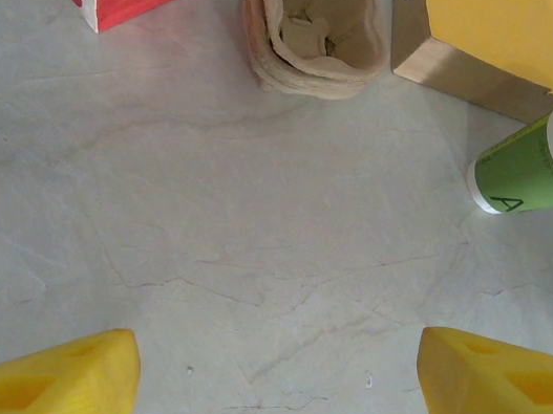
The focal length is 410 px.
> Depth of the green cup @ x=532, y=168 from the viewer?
~329 millimetres.
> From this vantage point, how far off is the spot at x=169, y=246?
~288 millimetres.
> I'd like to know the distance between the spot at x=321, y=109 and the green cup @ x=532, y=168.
~178 millimetres.
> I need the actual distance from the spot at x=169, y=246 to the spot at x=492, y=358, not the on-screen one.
~243 millimetres.
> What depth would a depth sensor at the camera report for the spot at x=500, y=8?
~432 millimetres.
